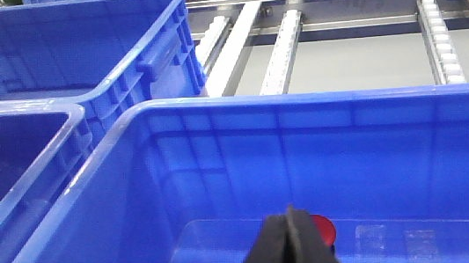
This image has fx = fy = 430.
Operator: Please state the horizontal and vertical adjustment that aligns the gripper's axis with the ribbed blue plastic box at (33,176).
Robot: Left 18.2 cm, down 7.4 cm.
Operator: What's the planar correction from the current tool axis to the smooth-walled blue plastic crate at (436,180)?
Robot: Right 14.7 cm, down 12.0 cm.
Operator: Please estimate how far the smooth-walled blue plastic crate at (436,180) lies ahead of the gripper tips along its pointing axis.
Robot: 26.6 cm.
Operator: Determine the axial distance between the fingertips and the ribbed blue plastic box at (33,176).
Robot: 19.1 cm.
